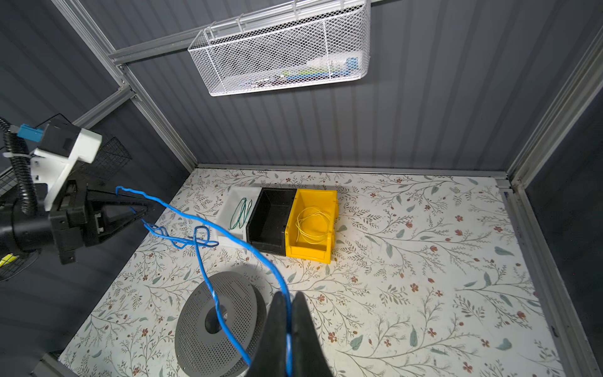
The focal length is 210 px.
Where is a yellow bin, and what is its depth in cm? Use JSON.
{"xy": [315, 203], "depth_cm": 64.9}
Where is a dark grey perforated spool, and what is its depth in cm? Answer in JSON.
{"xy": [208, 356], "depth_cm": 43.6}
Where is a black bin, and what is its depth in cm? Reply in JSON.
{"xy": [268, 217], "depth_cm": 69.7}
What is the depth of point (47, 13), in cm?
58.1
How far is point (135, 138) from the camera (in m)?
0.809
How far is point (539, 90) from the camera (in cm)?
44.8
